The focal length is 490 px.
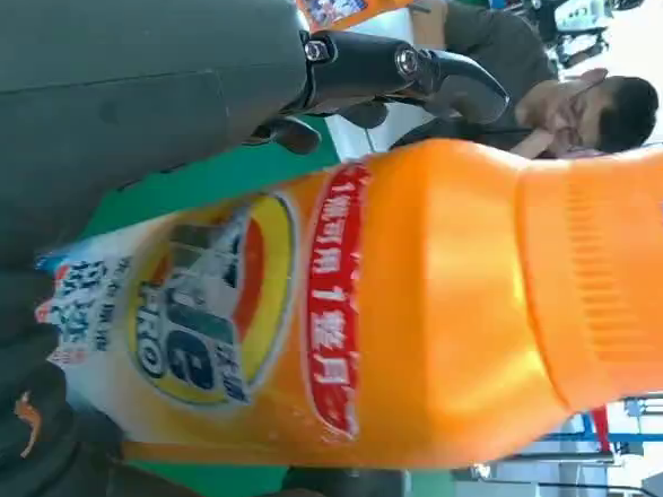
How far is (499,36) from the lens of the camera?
118.3cm

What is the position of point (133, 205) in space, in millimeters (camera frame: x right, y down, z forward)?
(-159, -35, 416)

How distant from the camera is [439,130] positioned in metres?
0.906

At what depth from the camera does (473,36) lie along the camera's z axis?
3.892ft

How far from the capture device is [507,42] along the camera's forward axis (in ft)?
3.873

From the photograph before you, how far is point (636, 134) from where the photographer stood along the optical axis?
98.5 centimetres

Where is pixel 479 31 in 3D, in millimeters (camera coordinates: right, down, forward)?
(376, -554, 1185)

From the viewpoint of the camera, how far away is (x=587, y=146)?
103.9 centimetres

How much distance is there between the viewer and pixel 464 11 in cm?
118.3

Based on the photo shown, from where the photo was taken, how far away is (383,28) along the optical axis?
100.6 cm
